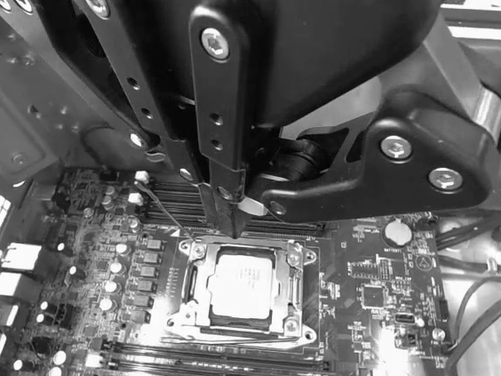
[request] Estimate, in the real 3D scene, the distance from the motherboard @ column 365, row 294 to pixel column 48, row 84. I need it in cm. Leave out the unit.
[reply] 25.4
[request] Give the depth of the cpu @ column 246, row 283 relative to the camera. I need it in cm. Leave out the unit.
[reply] 24.5
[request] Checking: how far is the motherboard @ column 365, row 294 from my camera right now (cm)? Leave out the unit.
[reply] 24.9
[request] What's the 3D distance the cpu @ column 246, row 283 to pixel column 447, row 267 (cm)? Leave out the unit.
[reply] 16.1
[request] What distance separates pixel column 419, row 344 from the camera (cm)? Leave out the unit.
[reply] 23.2
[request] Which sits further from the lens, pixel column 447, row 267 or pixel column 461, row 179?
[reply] pixel column 447, row 267
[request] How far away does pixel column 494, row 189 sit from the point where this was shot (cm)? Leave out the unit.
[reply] 27.7
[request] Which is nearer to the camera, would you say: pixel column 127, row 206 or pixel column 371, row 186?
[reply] pixel column 371, row 186
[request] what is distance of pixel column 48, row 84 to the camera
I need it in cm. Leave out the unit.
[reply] 22.2
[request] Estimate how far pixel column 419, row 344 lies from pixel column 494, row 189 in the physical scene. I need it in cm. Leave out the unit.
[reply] 14.0
